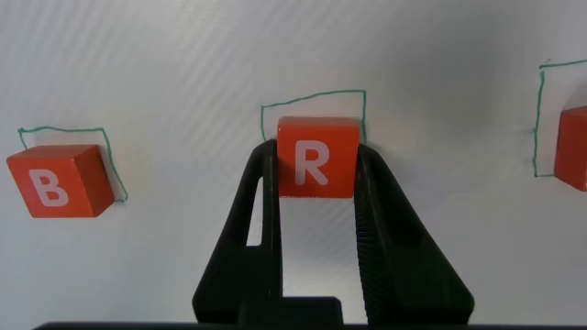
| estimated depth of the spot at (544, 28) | 0.10 m |
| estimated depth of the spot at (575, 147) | 0.11 m |
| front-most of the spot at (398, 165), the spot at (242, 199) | the spot at (242, 199) |
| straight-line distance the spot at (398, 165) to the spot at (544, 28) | 0.07 m |
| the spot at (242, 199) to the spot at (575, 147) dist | 0.13 m |
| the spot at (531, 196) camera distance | 0.13 m |
